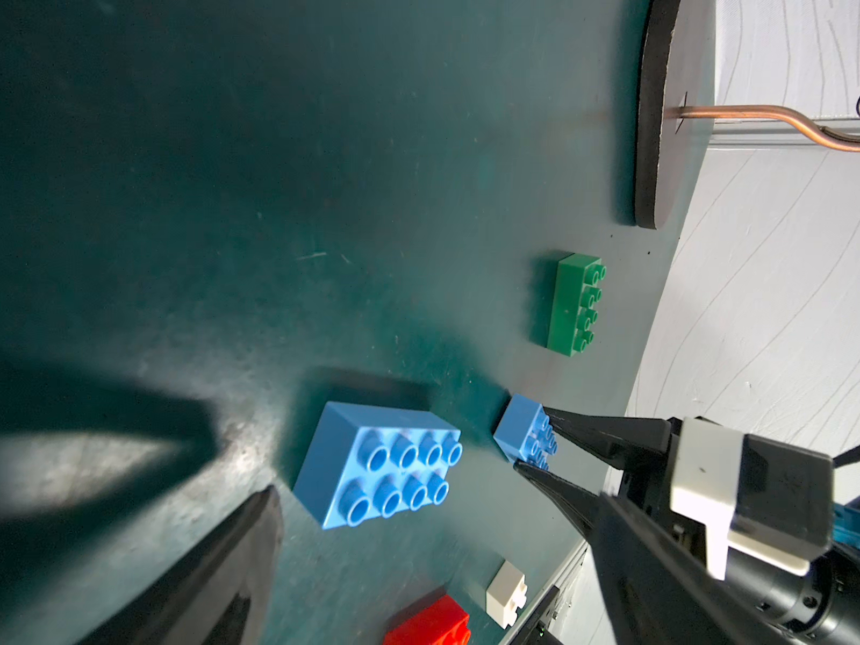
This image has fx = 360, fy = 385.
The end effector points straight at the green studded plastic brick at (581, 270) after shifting 9.1cm right and 0.8cm up.
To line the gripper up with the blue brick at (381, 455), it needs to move 1.9cm left.
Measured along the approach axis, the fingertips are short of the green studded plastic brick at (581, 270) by 15.5cm.
